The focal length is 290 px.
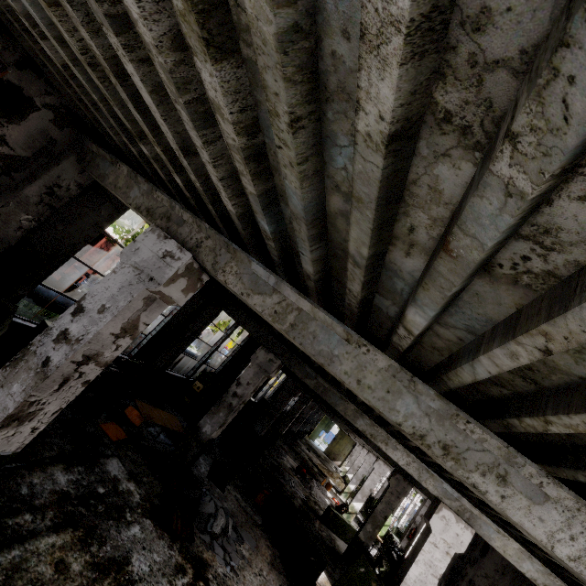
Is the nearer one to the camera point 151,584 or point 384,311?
point 384,311

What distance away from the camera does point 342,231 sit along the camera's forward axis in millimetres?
2195

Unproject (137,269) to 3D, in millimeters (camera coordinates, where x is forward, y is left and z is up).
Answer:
(3492, 1850, 278)

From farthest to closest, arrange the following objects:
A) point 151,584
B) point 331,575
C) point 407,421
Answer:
1. point 331,575
2. point 151,584
3. point 407,421

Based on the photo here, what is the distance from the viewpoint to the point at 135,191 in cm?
416

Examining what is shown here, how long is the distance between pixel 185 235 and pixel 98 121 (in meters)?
2.45

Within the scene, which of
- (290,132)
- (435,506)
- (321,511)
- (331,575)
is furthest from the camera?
(321,511)

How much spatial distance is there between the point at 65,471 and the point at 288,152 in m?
6.45

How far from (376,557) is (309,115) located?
19.1m

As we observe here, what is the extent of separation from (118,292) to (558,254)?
381 centimetres

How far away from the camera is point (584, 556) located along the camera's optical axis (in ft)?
6.64

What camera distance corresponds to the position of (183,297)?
12.3 feet

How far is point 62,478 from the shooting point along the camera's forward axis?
4879 mm

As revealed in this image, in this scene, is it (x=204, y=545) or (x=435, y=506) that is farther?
(x=435, y=506)

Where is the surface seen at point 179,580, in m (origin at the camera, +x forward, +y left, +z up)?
(4.93, 1.90, -4.85)

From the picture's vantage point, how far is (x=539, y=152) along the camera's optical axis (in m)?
0.82

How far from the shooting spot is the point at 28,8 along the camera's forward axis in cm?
267

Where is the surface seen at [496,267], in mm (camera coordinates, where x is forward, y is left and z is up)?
(1458, -1014, 125)

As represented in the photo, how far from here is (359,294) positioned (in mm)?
2445

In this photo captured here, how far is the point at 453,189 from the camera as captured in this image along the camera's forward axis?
129 cm

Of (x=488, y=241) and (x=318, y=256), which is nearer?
(x=488, y=241)

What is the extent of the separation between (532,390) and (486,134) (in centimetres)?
191

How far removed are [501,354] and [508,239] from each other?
781 millimetres
